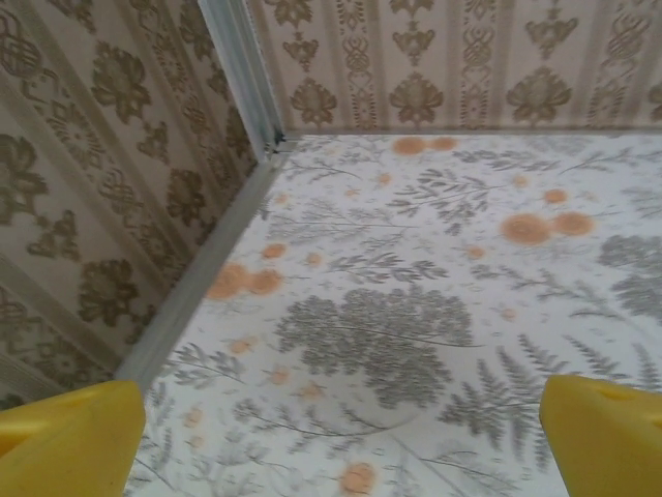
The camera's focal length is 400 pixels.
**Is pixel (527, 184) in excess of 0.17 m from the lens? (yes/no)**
yes

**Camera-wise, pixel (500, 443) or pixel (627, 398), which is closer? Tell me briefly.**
pixel (627, 398)

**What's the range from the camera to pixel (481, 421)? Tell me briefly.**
Close to 0.258 m.

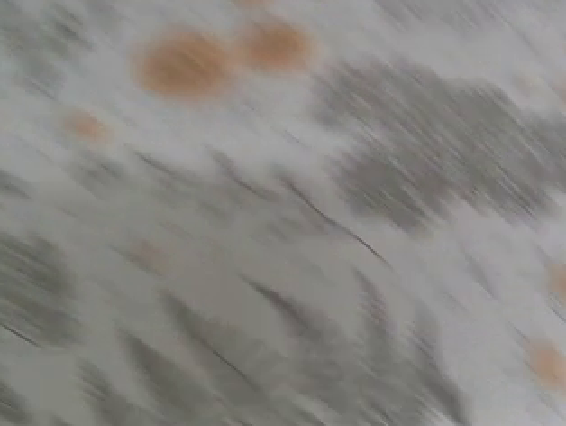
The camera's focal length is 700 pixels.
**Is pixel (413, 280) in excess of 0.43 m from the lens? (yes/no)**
no

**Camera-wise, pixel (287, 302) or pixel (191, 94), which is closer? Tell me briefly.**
pixel (287, 302)

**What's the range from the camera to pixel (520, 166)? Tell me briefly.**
Close to 0.298 m.

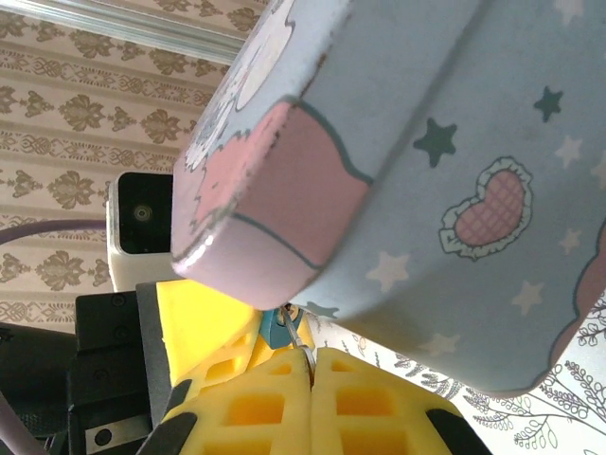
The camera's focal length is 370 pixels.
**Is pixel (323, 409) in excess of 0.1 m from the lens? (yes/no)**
no

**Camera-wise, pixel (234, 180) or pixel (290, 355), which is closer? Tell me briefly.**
pixel (234, 180)

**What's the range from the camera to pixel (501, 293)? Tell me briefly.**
Close to 0.064 m.

